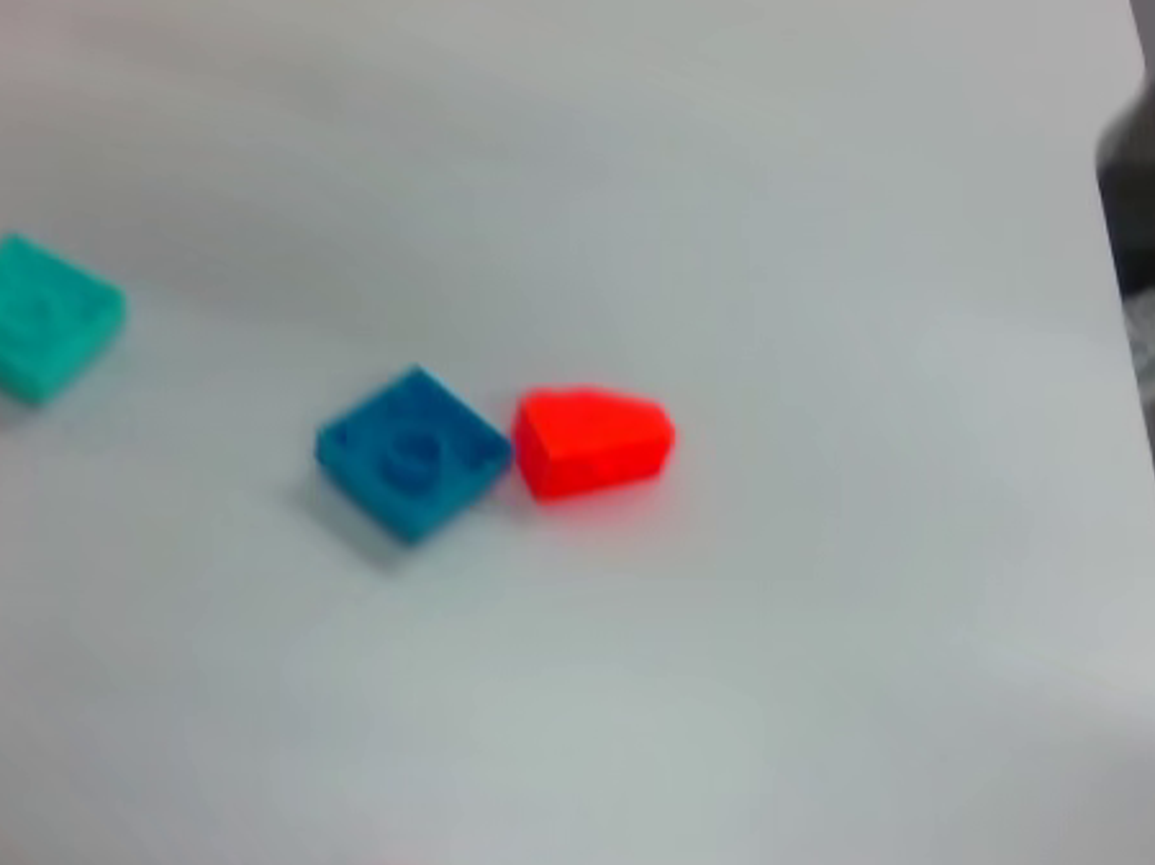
Q: If the image is cropped to the columns between its left edge and the orange-red block seen at [581, 440]'s center, is the teal block seen at [26, 316]'s center inside the crop? Return JSON.
A: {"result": "yes"}
Q: If the blue block seen at [409, 453] is tapped gently on its left side as the camera sees it, so it shifts a bit, are the teal block seen at [26, 316] and the blue block seen at [409, 453] closer together or further apart afterwards? Return JSON.
A: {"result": "further apart"}
Q: When handing tools across in bottom-to-top image order, which of the teal block seen at [26, 316] or the blue block seen at [409, 453] passes over last? Return JSON.
A: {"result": "the teal block"}
